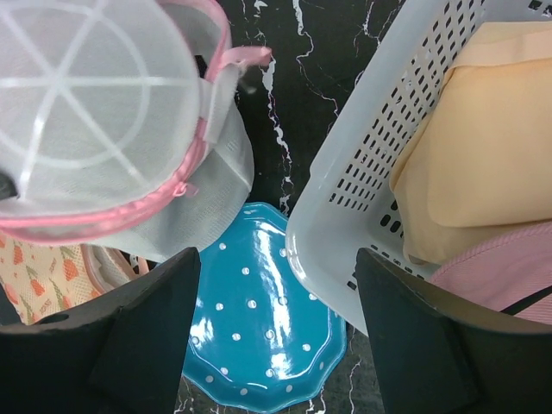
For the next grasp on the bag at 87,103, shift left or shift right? The lateral correction needed for the bag at 87,103 is to the left.
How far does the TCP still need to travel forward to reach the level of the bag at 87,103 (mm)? Along the gripper's pointing direction, the bag at 87,103 lies ahead of the fingertips by 76mm.
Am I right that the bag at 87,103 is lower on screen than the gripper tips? No.
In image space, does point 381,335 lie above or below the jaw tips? In the camera image, point 381,335 is below the jaw tips.
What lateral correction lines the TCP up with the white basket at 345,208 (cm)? Taken left-right from the claw, the white basket at 345,208 is located 4.8cm to the right.
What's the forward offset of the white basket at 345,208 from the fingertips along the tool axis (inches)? The forward distance from the fingertips along the gripper's pointing direction to the white basket at 345,208 is 2.9in.
